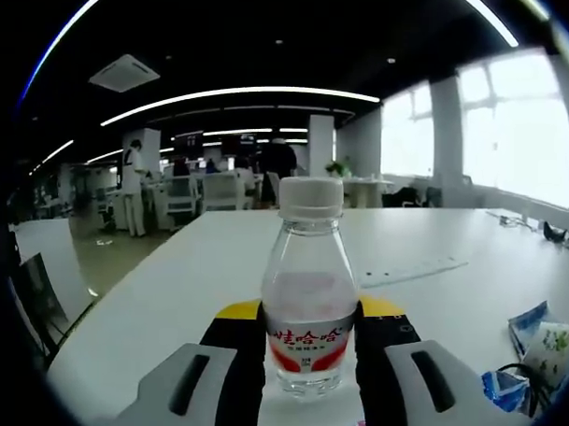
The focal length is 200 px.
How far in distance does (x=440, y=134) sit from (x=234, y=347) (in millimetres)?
3389

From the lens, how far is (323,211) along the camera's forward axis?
0.291 ft

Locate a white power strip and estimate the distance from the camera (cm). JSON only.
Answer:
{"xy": [416, 270], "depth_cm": 31.2}

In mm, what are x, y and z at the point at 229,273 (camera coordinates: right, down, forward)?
(-103, 109, 343)

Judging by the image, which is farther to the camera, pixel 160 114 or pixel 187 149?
pixel 160 114

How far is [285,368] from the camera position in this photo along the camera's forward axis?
0.097 meters

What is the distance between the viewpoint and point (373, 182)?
9.590 ft

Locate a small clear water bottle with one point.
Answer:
[307,295]

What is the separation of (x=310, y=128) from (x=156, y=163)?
175.51 inches

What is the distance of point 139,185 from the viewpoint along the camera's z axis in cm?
253.8

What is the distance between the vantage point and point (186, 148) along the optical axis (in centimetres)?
292.4

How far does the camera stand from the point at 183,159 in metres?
2.705

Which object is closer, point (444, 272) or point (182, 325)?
point (182, 325)

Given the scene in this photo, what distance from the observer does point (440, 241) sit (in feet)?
1.430

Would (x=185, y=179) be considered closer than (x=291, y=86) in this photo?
Yes

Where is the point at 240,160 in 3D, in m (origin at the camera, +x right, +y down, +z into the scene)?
(-0.692, -0.816, 2.969)

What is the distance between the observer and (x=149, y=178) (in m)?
2.729

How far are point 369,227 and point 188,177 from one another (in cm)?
251.2
